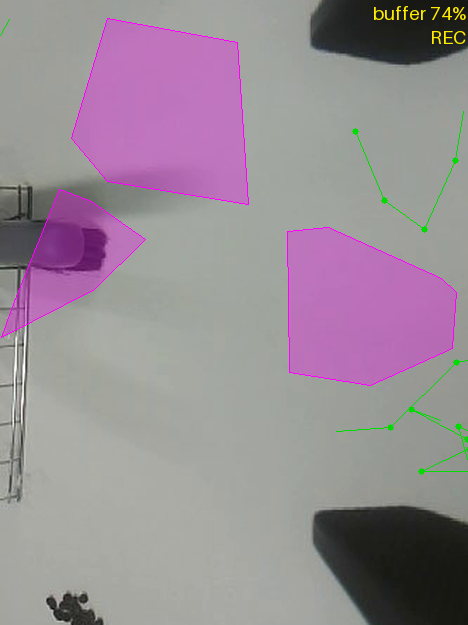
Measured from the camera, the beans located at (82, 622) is 60 cm away.
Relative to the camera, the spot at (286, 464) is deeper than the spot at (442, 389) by 7 cm.
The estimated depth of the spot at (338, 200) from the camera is 42 cm.
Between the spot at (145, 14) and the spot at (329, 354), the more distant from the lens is the spot at (145, 14).
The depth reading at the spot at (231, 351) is 48 cm.
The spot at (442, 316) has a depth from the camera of 38 cm.
